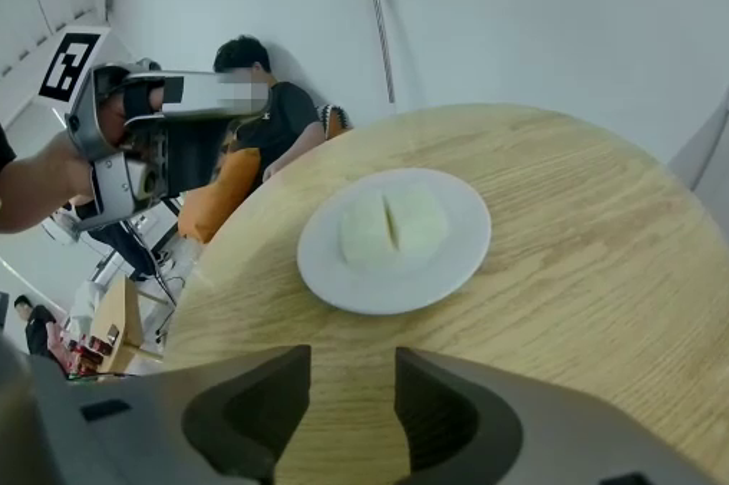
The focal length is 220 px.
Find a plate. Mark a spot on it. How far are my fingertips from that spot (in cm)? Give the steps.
Where the fingertips would meet: at (344, 348), depth: about 10.7 cm
Plate: at (411, 284), depth: about 13.6 cm
Ahead = object depth - fingertip depth = 13.6 - 10.7 = 2.9 cm
Right of the fingertips: about 4.1 cm
Down from the fingertips: about -2.8 cm
Total distance = sqrt(ahead^2 + right^2 + down^2) = sqrt(2.9^2 + 4.1^2 + (-2.8)^2) = 5.7 cm
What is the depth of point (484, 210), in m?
0.152
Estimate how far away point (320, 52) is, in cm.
63.5
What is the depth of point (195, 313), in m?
0.183
